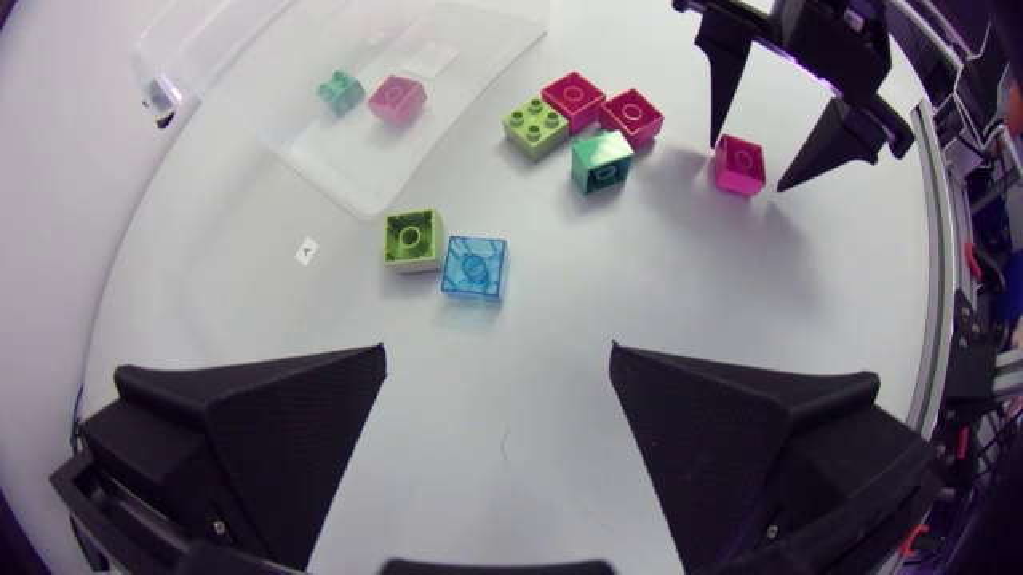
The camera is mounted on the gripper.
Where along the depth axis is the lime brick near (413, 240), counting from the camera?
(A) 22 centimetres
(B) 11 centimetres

A

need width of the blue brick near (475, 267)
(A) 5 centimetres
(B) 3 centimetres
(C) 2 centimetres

B

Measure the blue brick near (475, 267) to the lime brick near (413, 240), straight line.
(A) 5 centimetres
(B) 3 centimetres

A

